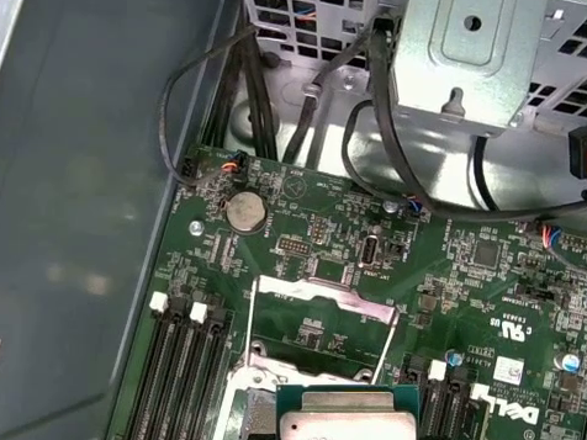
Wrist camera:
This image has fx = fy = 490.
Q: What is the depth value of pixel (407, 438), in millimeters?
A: 145 mm or so.
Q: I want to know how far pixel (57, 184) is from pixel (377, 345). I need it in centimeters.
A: It comes to 16.1 cm.
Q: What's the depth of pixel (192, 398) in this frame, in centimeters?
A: The depth is 24.0 cm.
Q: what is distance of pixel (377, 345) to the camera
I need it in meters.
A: Its depth is about 0.239 m.
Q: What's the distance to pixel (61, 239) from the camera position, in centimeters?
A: 16.8 cm or so.
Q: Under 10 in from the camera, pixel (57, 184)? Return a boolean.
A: True
